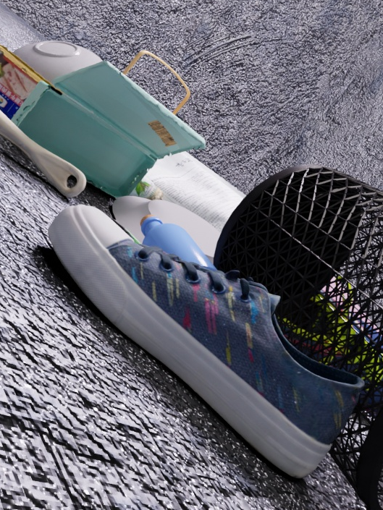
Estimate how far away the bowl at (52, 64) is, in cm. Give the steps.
Endpoints: (13, 51), (101, 61)
Physical span ≈ 10.6 cm
Apparent span = √((101 − 13)² + (61 − 51)²) = 89 px
Focal length ≈ 660 px
Depth = focal length × physical span / apparent span = 660 × 10.6 / 89 = 78.6 cm
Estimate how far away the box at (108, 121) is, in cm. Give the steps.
Endpoints: (12, 118), (205, 146)
Physical span ≈ 20.4 cm
Apparent span = √((205 − 12)² + (146 − 118)²) = 195 px
Depth = focal length × physical span / apparent span = 660 × 20.4 / 195 = 69.0 cm
